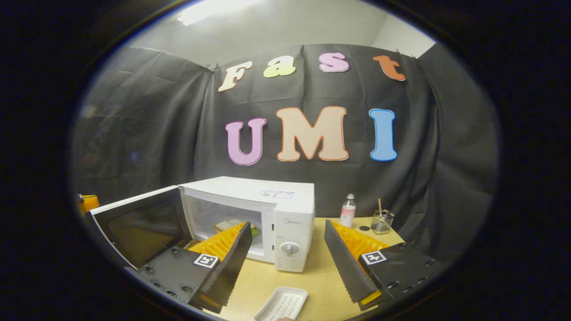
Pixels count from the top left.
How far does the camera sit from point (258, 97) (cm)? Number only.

76.3

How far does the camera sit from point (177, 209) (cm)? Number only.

31.3

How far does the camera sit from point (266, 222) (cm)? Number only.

29.8

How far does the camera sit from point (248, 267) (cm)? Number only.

29.8

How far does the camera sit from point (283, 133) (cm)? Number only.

71.1

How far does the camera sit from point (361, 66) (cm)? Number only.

56.1

